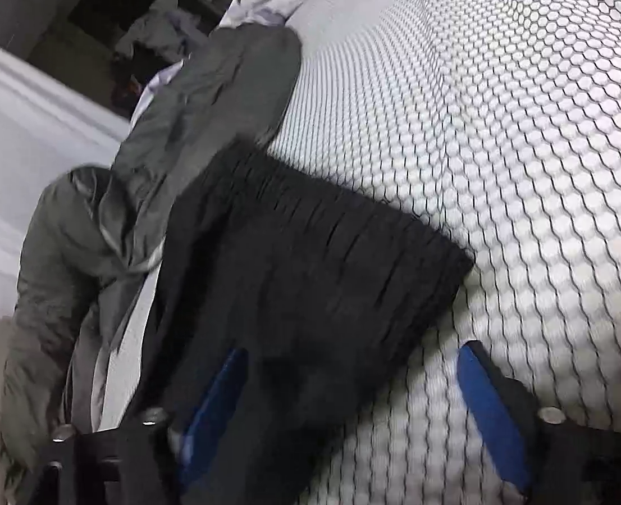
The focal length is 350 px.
From the viewpoint of this photo, point 569,171 is 4.8 in away.
The z-distance from the camera to point 88,263 is 28.2 in.
The camera sees point 73,220 at a depth of 28.1 in.
From the lens, point 151,8 is about 104.5 in away.
The estimated depth of point 619,215 from the camera is 3.8 in.
